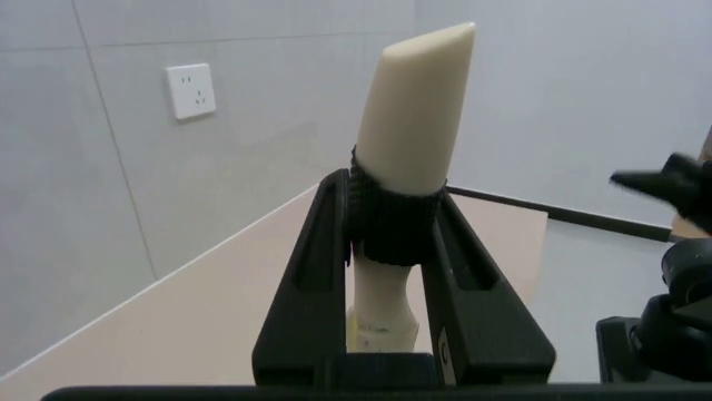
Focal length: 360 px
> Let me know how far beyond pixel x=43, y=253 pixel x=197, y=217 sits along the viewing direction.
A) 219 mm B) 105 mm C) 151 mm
A
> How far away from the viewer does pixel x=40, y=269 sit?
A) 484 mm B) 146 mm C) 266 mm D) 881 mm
A
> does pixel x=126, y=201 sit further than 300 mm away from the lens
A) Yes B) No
A
